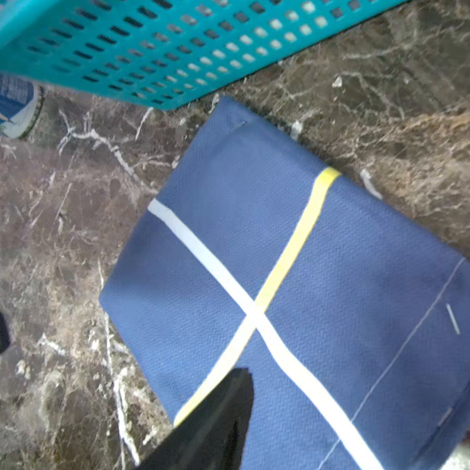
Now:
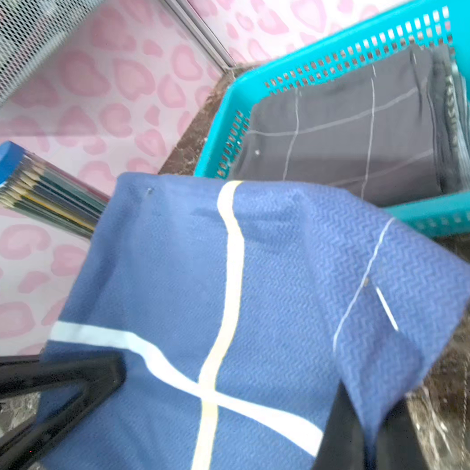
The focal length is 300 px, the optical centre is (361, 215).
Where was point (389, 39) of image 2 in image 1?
out of view
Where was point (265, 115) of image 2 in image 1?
out of view
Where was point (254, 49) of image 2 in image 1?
out of view
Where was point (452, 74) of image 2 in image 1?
out of view
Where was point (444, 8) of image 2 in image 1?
out of view
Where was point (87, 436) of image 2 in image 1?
out of view
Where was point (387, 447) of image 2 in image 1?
on the gripper
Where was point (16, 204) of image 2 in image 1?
out of view
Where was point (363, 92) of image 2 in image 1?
out of view
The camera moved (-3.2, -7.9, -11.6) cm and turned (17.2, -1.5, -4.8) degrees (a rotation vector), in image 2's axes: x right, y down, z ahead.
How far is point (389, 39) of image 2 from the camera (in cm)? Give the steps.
In image 1: out of view, so can't triangulate
Depth ≈ 35.9 cm
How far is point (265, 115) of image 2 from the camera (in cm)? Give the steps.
In image 1: out of view, so can't triangulate
Depth ≈ 37.3 cm
